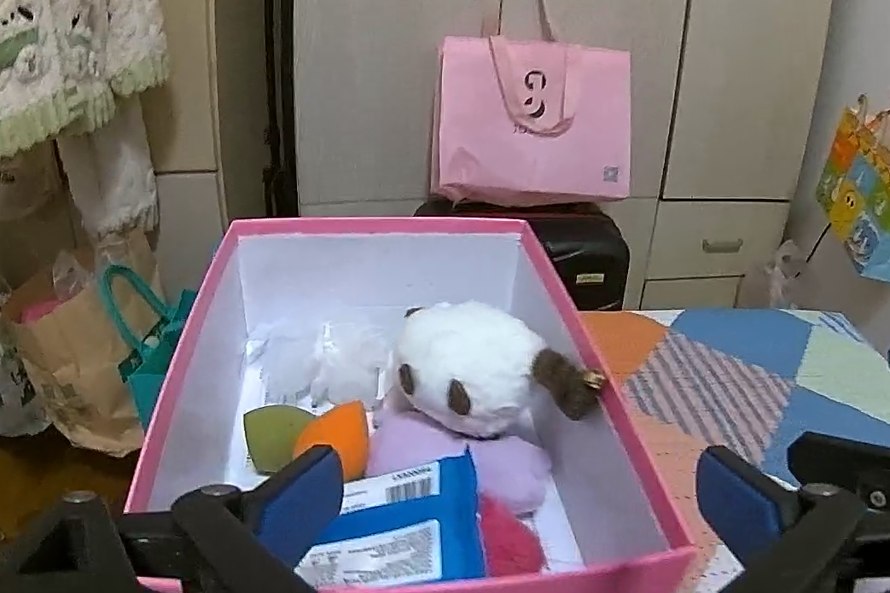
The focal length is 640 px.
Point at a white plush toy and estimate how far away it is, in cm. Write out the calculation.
Position in the image: (470, 366)
Edges: (456, 432), (524, 324)
Span in pixels = sqrt((524 - 456)^2 + (432 - 324)^2) = 128 px
Physical span: about 6.8 cm
Distance from the camera = focal length * physical span / span in pixels = 640 * 6.8 / 128 = 34.0 cm
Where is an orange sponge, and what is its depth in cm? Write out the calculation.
Position in the image: (342, 427)
Edges: (311, 422), (369, 449)
Span in pixels = sqrt((369 - 311)^2 + (449 - 422)^2) = 64 px
Physical span: about 3.4 cm
Distance from the camera = focal length * physical span / span in pixels = 640 * 3.4 / 64 = 34.0 cm
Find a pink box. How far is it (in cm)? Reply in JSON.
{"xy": [333, 270], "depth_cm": 42.5}
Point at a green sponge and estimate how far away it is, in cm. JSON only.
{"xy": [271, 427], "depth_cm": 32.8}
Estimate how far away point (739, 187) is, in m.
1.275
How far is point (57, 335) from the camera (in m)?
0.830
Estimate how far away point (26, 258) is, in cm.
105.1
